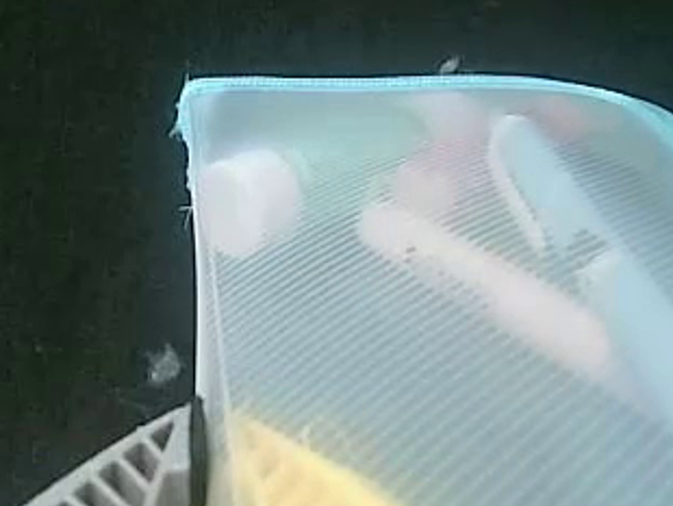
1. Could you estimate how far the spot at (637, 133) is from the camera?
250 millimeters
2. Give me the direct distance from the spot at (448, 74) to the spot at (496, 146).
26 millimeters
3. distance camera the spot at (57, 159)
249 millimeters
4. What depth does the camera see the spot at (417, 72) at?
256 millimeters
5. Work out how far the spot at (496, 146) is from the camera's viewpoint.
242 millimeters
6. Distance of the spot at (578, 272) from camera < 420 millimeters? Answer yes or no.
yes
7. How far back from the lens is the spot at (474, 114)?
248 millimeters
